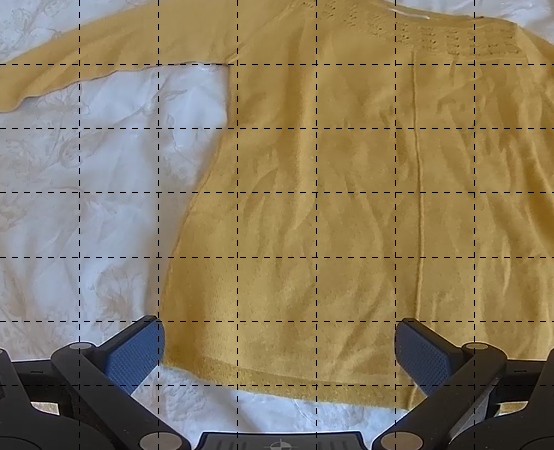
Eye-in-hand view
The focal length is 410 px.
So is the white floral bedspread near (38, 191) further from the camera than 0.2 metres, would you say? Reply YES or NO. YES
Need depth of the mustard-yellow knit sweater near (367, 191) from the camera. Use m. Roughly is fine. The mustard-yellow knit sweater near (367, 191) sits about 0.35 metres away.
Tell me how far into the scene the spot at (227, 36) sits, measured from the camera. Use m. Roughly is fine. I'd say 0.43 metres.
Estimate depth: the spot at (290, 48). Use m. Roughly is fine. Estimated at 0.42 metres.
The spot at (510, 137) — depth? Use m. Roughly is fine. Roughly 0.37 metres from the viewpoint.
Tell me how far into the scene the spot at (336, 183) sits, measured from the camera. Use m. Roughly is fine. I'd estimate 0.36 metres.
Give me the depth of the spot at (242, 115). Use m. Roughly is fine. Around 0.39 metres.
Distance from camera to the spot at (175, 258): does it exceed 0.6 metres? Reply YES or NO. NO
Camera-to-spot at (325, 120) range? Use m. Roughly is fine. About 0.39 metres from the camera.
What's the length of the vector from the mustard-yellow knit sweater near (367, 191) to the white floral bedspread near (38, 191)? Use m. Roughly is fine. I'd say 0.31 metres.
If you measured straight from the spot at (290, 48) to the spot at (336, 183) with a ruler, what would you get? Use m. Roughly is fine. About 0.17 metres apart.
